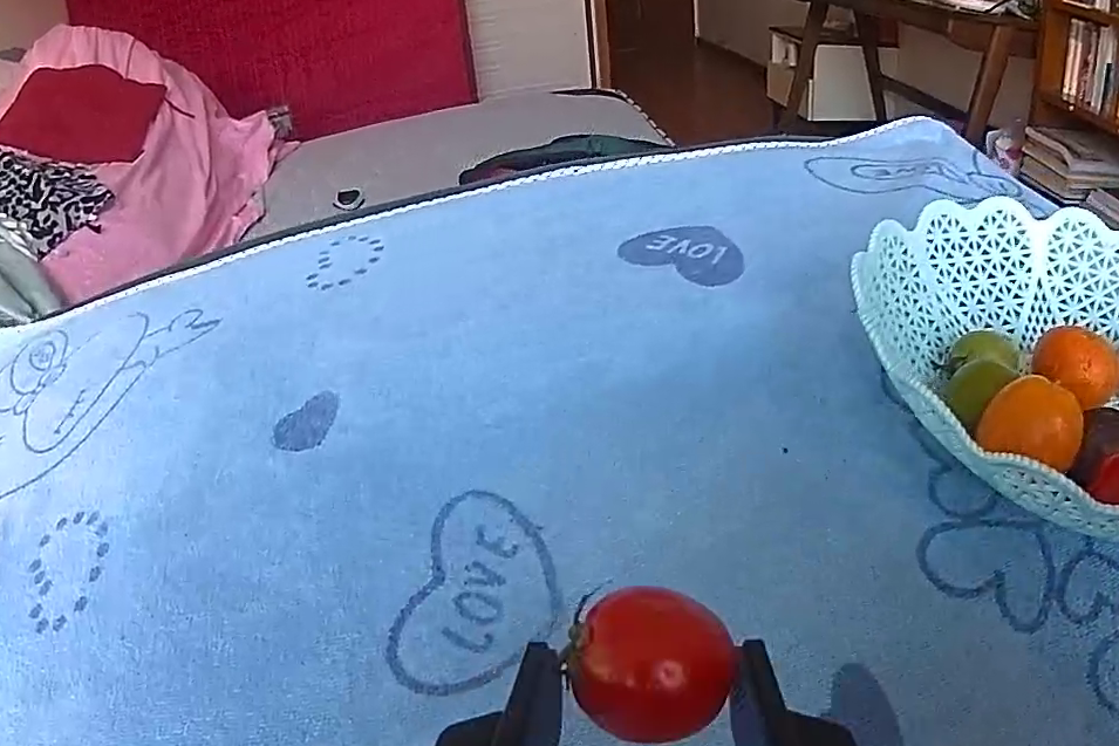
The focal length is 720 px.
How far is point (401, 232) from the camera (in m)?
0.435
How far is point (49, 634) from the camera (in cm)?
21.0
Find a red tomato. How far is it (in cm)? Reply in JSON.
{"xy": [649, 658], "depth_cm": 10.9}
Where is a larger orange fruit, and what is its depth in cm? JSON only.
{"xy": [1034, 421], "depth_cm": 21.5}
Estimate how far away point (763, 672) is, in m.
0.110
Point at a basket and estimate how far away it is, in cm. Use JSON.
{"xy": [1014, 273], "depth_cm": 31.5}
